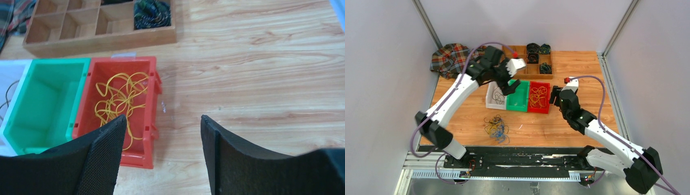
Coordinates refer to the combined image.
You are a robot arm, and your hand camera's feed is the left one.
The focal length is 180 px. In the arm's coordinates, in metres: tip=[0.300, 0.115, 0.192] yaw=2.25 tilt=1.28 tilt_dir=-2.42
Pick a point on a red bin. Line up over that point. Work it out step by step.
Red bin: at (122, 61)
Spot straight below the gripper: (182, 147)
Gap right in the picture ~ -0.092 m
Gap up in the picture ~ 0.135 m
Picture right, in the arm's axes = (cos(yaw), sin(yaw)) = (cos(2.25), sin(2.25)) = (-0.628, 0.778)
Picture up, in the arm's axes = (-sin(yaw), cos(yaw)) = (-0.778, -0.628)
Move = gap right * picture right + gap up * picture up = -0.092 * (-0.628, 0.778) + 0.135 * (-0.778, -0.628) = (-0.047, -0.156) m
Goal = tip + move = (0.300, 0.115) + (-0.047, -0.156) = (0.253, -0.041) m
Length of the move = sqrt((-0.047)**2 + (-0.156)**2) = 0.163 m
Lined up already (within 0.02 m)? 0.163 >= 0.02, so no
